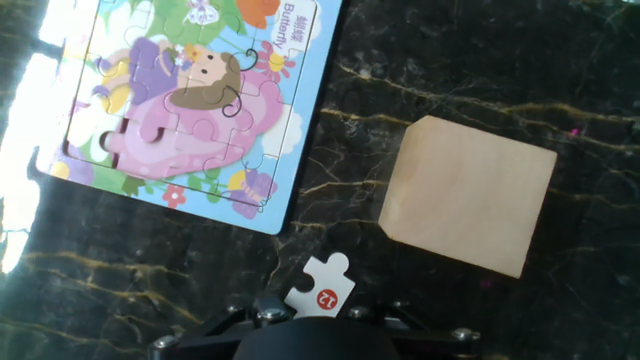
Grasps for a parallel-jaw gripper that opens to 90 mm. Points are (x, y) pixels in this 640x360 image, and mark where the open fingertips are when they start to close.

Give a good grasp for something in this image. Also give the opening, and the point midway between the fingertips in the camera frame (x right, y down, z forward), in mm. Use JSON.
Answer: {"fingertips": [[446, 105], [477, 278]], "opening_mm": 89, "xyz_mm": [70, 8, 229]}

